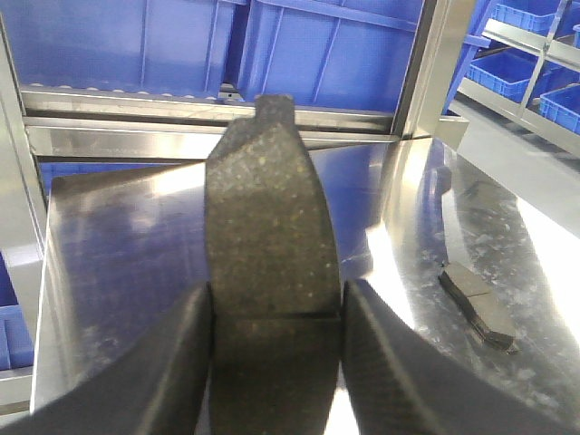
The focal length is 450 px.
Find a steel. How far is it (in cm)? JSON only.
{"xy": [444, 23], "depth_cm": 68.3}
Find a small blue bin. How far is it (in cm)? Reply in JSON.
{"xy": [149, 45], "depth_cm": 68.3}
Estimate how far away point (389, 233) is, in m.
0.548
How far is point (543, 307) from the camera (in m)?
0.466
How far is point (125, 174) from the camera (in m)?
0.607
